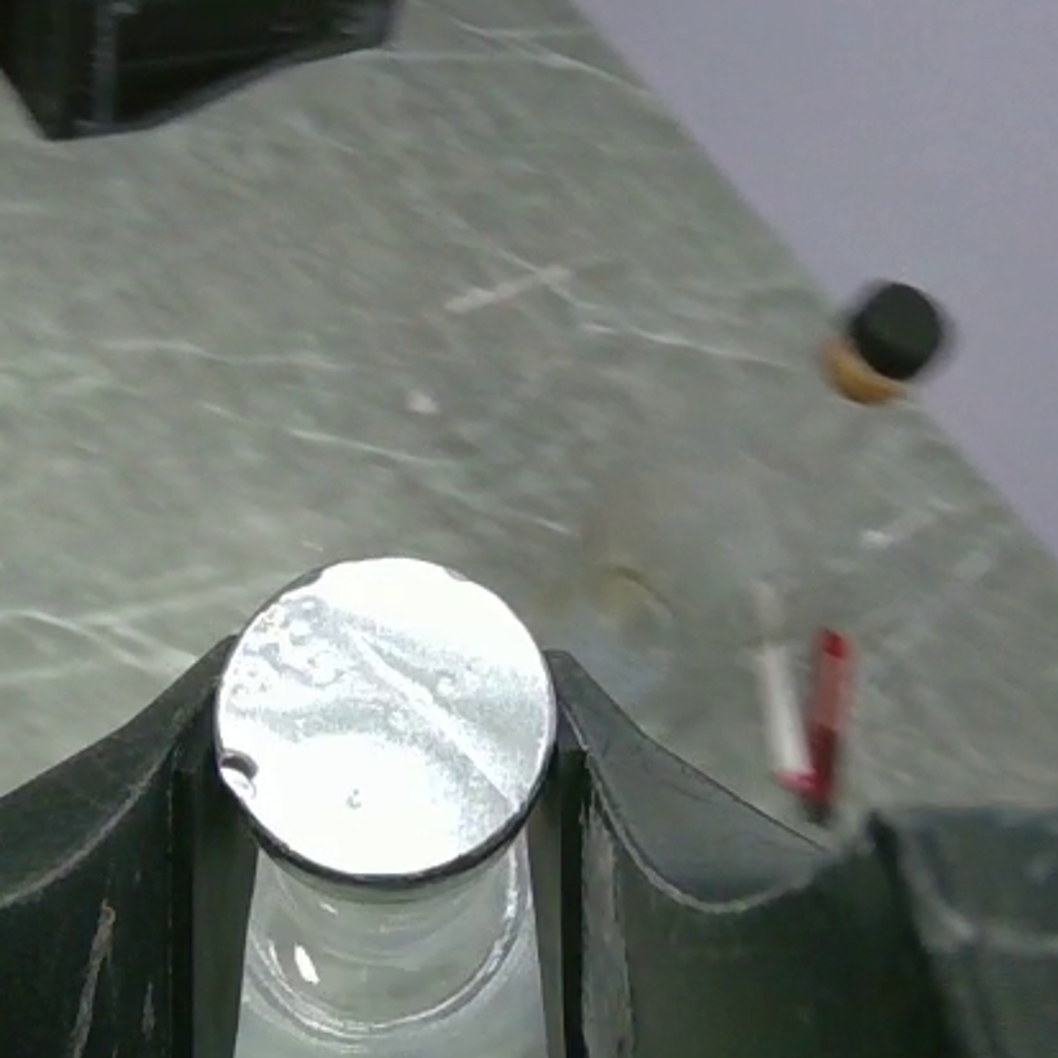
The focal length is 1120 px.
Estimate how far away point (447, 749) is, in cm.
10.4
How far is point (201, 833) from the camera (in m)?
0.10
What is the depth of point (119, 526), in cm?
50.7
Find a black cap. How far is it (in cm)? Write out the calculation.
Position in the image: (897, 321)
Opposite edges: (863, 297), (930, 364)
Apparent size = √((930 − 863)² + (364 − 297)²) = 95 px
Physical size ≈ 2.6 cm
Depth = focal length × physical size / apparent size = 1120 × 2.6 / 95 = 30.7 cm
